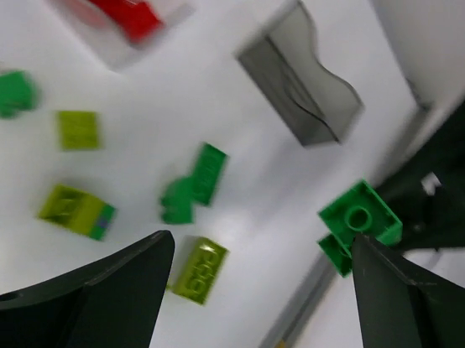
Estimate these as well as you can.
Q: From the camera's view, would pushing the green square brick located at <77, 126> on its right side make it slide toward the green lego located at <195, 284>?
A: no
Q: Gripper's trailing side when heading for the green lego located at <195, 284>, camera view: left or right?
A: right
Q: With the camera turning rightward, would whatever is at the centre of the current view leave the shot later or earlier than the green square brick located at <77, 126>?
A: later
Q: Cropping in from just one edge, from which edge, bottom or top, would the green square brick located at <77, 126> survive longer than the green lego located at <195, 284>?
A: bottom
